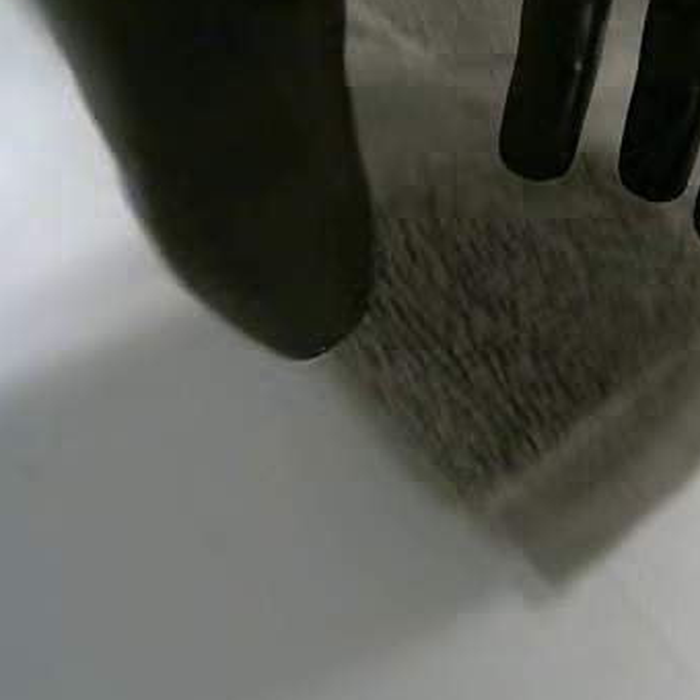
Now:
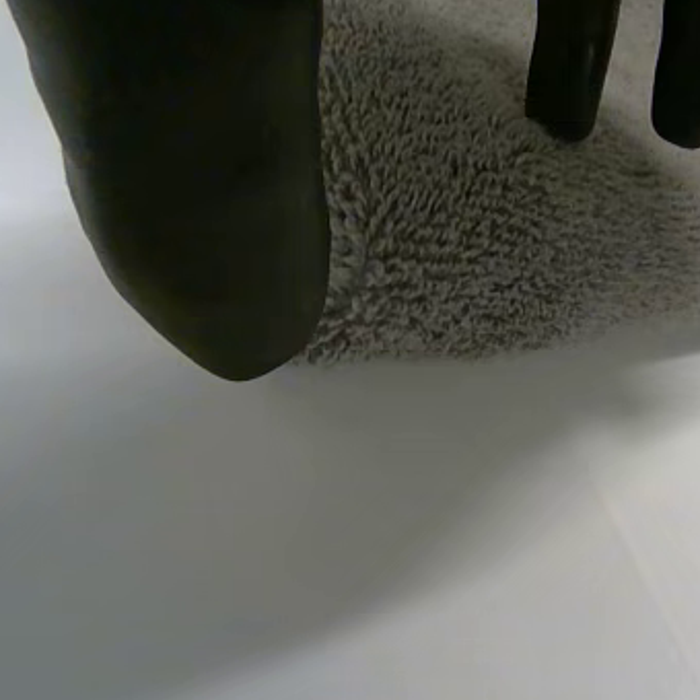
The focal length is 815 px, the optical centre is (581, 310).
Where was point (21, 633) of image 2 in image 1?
out of view
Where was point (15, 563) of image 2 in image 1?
out of view
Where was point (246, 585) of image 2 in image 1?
out of view
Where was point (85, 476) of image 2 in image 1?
out of view
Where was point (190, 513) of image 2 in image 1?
out of view
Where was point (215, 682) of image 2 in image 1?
out of view
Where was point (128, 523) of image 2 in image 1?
out of view
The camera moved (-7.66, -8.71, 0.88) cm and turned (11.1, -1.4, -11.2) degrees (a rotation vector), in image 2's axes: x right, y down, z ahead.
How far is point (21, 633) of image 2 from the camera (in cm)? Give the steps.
In image 1: out of view, so can't triangulate
Depth ~ 13.1 cm
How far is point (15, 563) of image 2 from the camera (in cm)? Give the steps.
In image 1: out of view, so can't triangulate
Depth ~ 13.6 cm
